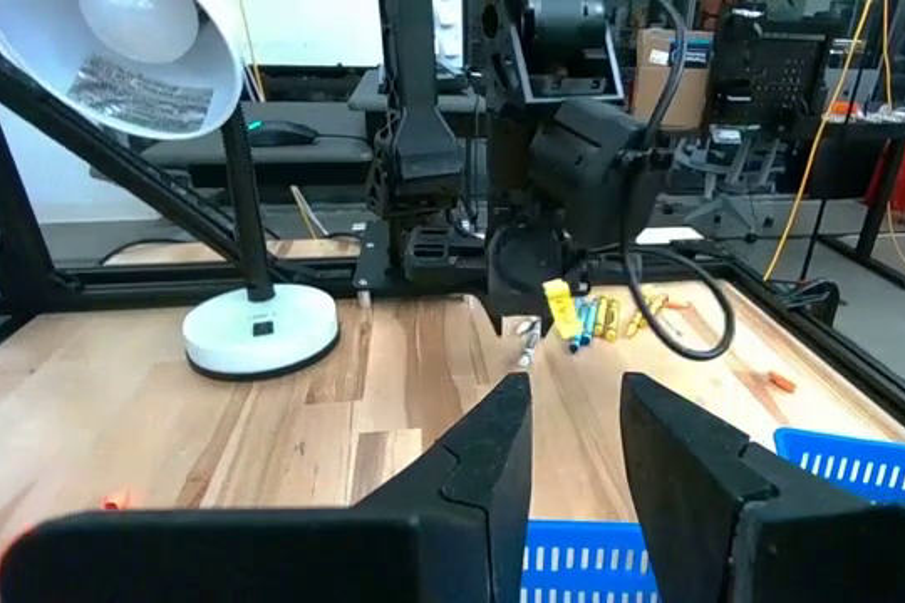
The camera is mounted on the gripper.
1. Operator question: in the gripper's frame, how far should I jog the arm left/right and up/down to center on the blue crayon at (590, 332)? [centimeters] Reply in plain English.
To center the blue crayon at (590, 332) on the tool axis, the gripper moves 4.4 cm right and 15.7 cm down.
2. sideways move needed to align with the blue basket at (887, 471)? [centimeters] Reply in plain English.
In the left-right direction, the blue basket at (887, 471) is displaced from the claw by 18.7 cm right.
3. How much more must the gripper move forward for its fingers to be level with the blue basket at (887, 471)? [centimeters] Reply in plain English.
The blue basket at (887, 471) lies ahead of the gripper tips, along the gripper axis, by 15.2 cm.
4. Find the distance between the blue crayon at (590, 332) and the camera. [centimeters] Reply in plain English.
The distance between the lens and the blue crayon at (590, 332) is 52.1 cm.
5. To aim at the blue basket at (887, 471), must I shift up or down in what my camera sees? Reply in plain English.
To be aimed dead at the blue basket at (887, 471), I should move in my camera view down.
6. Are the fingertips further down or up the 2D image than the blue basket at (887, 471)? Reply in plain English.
In the 2D image, the fingertips appear further up.
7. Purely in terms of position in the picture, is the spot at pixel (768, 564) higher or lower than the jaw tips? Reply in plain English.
In the picture, the spot at pixel (768, 564) appears lower than the jaw tips.
